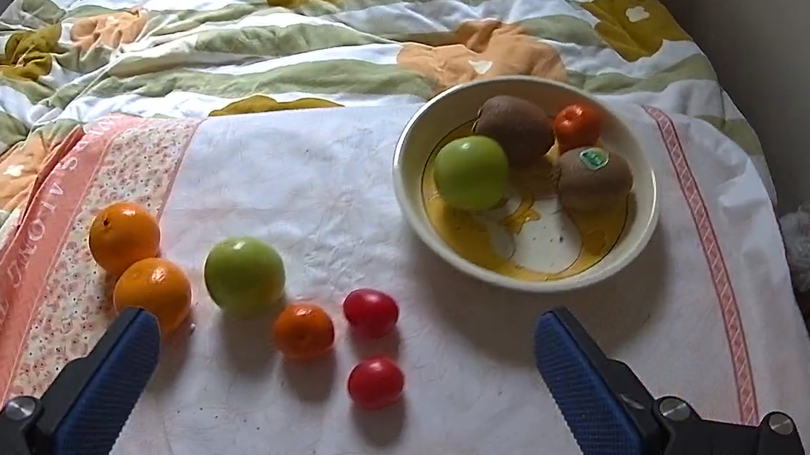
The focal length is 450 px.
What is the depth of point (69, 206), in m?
0.40
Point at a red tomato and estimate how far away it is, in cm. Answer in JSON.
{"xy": [369, 310], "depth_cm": 26.3}
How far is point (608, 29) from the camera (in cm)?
70.6
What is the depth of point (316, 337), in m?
0.25
